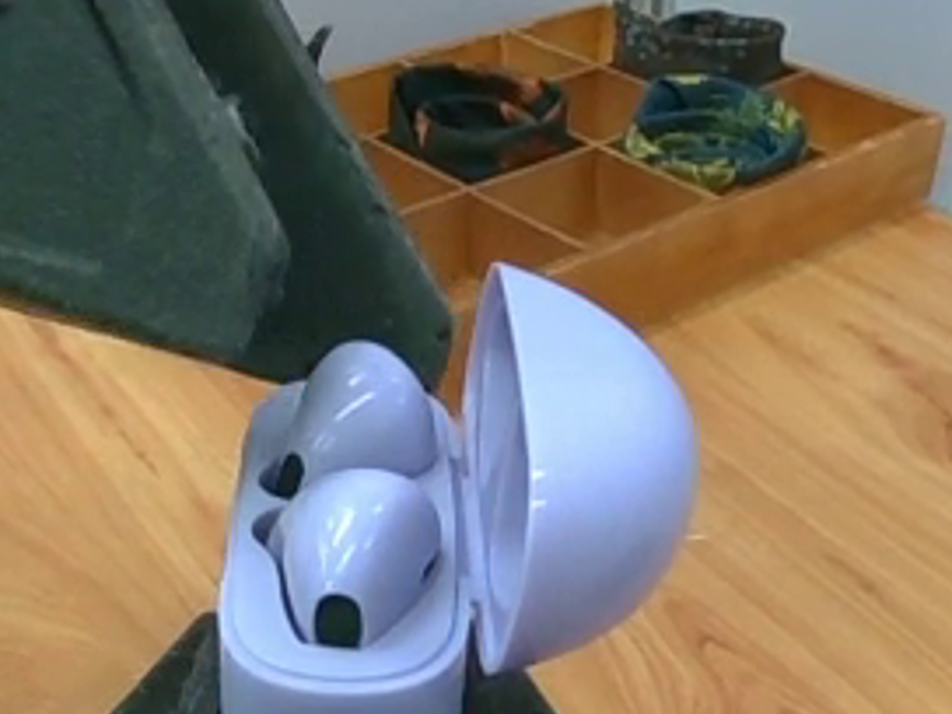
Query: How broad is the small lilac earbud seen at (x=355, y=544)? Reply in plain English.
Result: To fit around the small lilac earbud seen at (x=355, y=544), the fingers should spread 1.3 cm.
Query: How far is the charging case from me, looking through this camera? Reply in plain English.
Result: The charging case lies at roughly 10.1 cm from the camera.
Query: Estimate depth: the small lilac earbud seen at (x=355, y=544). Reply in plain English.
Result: Along the camera's viewing axis, the small lilac earbud seen at (x=355, y=544) is 10.6 cm out.
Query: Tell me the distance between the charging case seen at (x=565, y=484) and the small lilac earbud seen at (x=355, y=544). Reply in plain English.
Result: The Euclidean distance from the charging case seen at (x=565, y=484) to the small lilac earbud seen at (x=355, y=544) measures 1.7 cm.
